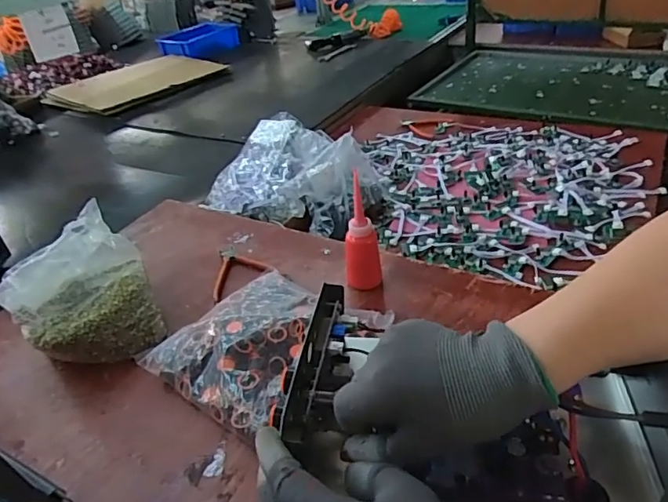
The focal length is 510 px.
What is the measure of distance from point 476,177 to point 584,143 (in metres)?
0.308

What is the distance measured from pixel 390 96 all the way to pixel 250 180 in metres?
0.714

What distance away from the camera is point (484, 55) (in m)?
1.854

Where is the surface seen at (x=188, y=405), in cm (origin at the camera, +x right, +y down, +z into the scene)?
(-16.0, 17.1, 56.5)

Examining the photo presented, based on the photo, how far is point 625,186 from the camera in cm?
99.7

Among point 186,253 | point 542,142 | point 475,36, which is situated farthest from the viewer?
point 475,36

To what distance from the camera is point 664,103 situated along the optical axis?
134.7 centimetres

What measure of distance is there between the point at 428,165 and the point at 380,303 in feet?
1.851

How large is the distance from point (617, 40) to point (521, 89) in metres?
0.496

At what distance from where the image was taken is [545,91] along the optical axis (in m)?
1.507

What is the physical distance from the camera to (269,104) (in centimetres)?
151.9

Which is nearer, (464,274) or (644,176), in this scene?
(464,274)

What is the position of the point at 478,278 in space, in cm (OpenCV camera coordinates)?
(19.6, 3.8, 69.3)

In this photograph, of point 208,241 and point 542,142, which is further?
point 542,142

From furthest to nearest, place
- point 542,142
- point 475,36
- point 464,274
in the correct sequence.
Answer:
point 475,36
point 542,142
point 464,274

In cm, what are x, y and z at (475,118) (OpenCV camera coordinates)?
(37.9, -35.6, 137.3)

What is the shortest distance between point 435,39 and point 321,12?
0.654m

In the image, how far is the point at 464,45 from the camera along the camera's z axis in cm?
197.1

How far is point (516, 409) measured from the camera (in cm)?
28.9

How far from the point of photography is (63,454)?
1.758 ft

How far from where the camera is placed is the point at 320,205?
966 millimetres

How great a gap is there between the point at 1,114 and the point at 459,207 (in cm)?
124.6

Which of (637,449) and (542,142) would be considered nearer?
(637,449)
